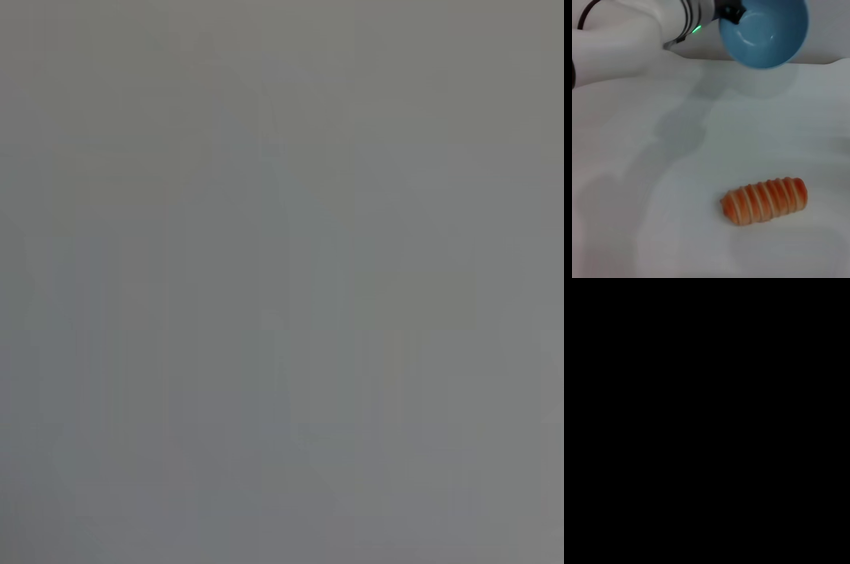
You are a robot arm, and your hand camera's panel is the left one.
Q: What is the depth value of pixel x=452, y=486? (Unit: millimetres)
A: It's about 392mm away.
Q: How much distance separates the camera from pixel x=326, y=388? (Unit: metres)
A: Its depth is about 0.389m.
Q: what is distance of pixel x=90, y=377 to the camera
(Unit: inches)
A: That's 15.8in.
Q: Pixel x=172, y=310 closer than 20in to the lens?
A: yes
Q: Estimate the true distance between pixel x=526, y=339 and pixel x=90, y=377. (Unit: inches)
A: roughly 7.6in
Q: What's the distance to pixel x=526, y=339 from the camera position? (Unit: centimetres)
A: Depth: 36.8cm.
